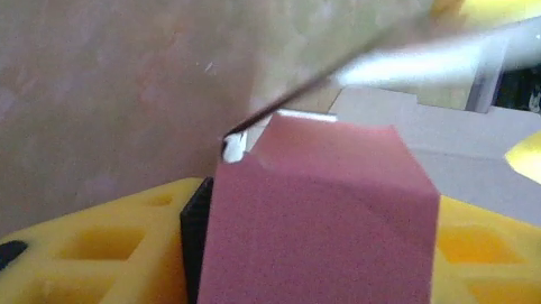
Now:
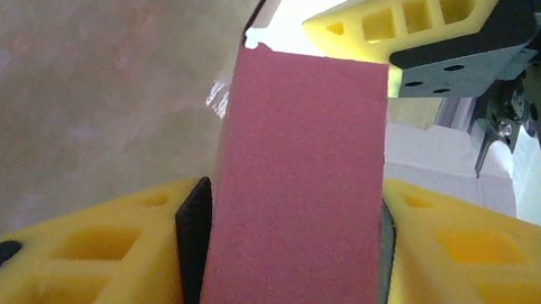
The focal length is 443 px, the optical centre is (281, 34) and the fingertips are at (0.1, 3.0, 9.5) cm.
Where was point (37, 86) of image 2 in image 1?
[48, 133]
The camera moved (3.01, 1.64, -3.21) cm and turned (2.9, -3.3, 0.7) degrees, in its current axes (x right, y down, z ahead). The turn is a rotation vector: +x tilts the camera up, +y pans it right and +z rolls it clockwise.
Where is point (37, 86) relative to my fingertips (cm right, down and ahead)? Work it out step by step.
In image 1: (48, 133)
Lens distortion: small
Corrected for the turn = (48, 133) rotated by (-2.9, 3.3, -0.7) degrees = (78, 156)
Disparity in y = 156 − 86 = 70 px
Pixels from centre = 156 − 34 = 122 px
Depth = (focal length × move down − pixels from centre × move ahead) / disparity = (443 × 1.64 − 122 × (-3.21)) / 70 = (726.52 − (-391.62)) / 70 = 1118.14 / 70 = 16.0 cm
Right of the camera = (x − centre x) × depth / focal length = (37 − 281) × 16.0 / 443 = -8.8 cm
Down from the camera = (y − centre y) × depth / focal length = (86 − 34) × 16.0 / 443 = 1.9 cm
Offset = (right, down, depth) − fingertips = (-8.8, 1.9, 16.0) − (0.1, 3.0, 9.5) = (-8.9, -1.1, 6.5) cm
Would the fingertips close on that exact spot? no
